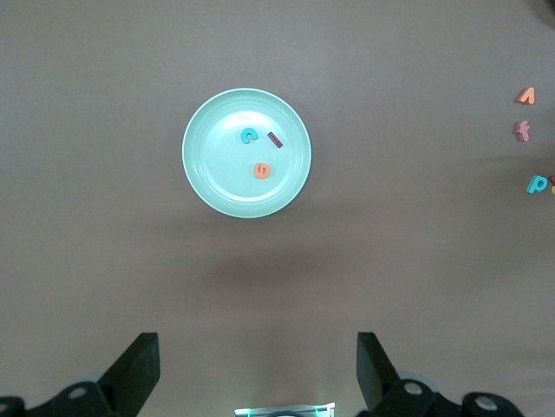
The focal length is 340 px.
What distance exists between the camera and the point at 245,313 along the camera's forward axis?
0.600 metres

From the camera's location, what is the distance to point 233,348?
61.5 cm

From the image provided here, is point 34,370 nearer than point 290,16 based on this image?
No

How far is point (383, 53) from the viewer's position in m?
0.515

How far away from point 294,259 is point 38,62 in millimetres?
496

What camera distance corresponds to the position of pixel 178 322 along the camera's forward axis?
0.599 m

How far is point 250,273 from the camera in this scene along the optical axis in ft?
1.915

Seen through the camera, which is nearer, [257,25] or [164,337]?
[257,25]

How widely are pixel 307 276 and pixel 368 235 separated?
0.127 m

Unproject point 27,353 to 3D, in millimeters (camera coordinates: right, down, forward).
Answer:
(-454, 252, 599)

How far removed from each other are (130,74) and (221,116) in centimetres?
15.0

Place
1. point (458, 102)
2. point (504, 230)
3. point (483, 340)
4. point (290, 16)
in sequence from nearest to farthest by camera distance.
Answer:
point (290, 16) < point (458, 102) < point (504, 230) < point (483, 340)

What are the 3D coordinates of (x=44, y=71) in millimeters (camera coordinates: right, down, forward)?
(-352, -210, 498)

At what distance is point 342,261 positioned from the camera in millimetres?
587

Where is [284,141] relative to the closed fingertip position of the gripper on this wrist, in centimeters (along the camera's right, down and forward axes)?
(1.8, -17.4, 36.5)

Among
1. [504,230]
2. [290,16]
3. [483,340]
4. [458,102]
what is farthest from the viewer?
[483,340]

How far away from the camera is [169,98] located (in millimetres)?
515

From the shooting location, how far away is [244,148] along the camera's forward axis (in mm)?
530

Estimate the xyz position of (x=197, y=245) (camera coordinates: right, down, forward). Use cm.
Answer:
(-14.0, 5.6, 56.8)

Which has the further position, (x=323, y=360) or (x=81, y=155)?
(x=323, y=360)

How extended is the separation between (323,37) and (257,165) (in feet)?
0.712

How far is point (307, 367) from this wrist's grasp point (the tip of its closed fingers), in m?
0.525

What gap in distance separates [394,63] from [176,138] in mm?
359

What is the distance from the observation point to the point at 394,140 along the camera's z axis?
1.790ft

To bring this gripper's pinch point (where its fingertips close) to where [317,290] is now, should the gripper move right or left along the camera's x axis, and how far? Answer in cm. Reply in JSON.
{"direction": "right", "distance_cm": 7.7}

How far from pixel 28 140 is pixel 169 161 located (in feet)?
0.716

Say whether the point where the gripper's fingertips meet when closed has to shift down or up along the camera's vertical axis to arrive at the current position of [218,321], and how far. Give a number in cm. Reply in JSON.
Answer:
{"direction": "down", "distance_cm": 13.2}
